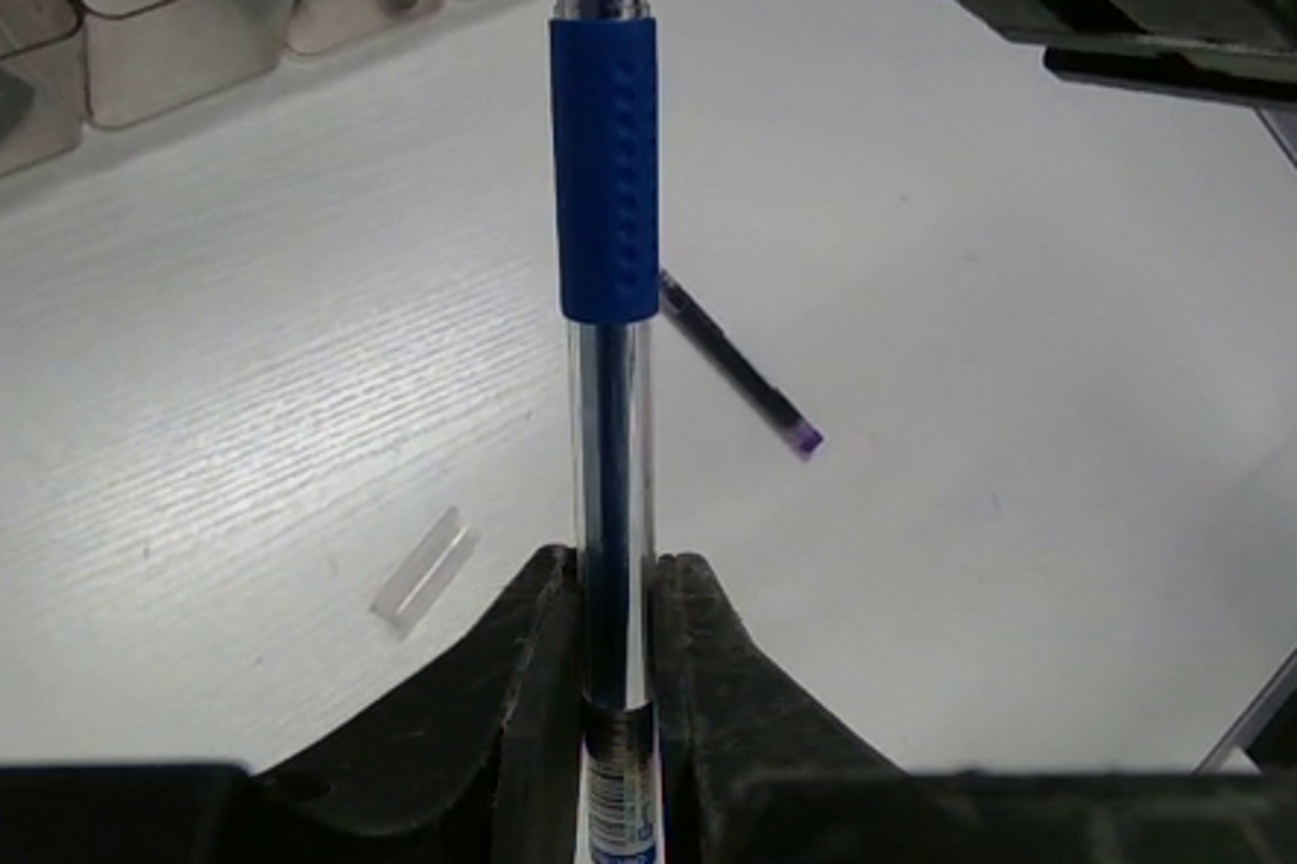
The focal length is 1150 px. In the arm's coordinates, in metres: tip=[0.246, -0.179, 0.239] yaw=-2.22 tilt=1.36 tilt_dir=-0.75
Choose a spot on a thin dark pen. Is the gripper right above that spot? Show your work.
Thin dark pen: at (739, 361)
Going straight down, the gripper lands at: (343, 809)
Offset right in the image ≈ 0.133 m
Offset up in the image ≈ 0.176 m
Image right, in the arm's axes = (cos(yaw), sin(yaw)) = (cos(-2.22), sin(-2.22)) = (-0.605, -0.797)
Image up, in the arm's axes = (-sin(yaw), cos(yaw)) = (0.797, -0.605)
Move = offset right × image right + offset up × image up = 0.133 × (-0.605, -0.797) + 0.176 × (0.797, -0.605) = (0.060, -0.212) m
Goal = tip + move = (0.246, -0.179) + (0.060, -0.212) = (0.306, -0.391) m
Length of the move = √(0.060² + (-0.212)²) = 0.220 m
Lined up (within 0.02 m)? 0.220 ≥ 0.02, so no
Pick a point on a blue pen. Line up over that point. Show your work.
Blue pen: at (607, 168)
Going straight down, the gripper lands at: (343, 809)
Offset right in the image ≈ -0.022 m (measured parallel to the ground, though from here the point appears right of the landing spot)
Offset up in the image ≈ 0.020 m
Image right, in the arm's axes = (cos(yaw), sin(yaw)) = (cos(-2.22), sin(-2.22)) = (-0.605, -0.797)
Image up, in the arm's axes = (-sin(yaw), cos(yaw)) = (0.797, -0.605)
Move = offset right × image right + offset up × image up = -0.022 × (-0.605, -0.797) + 0.020 × (0.797, -0.605) = (0.029, 0.005) m
Goal = tip + move = (0.246, -0.179) + (0.029, 0.005) = (0.275, -0.174) m
Length of the move = √(0.029² + 0.005²) = 0.029 m
Lined up before the move (within 0.02 m)? 0.029 ≥ 0.02, so no
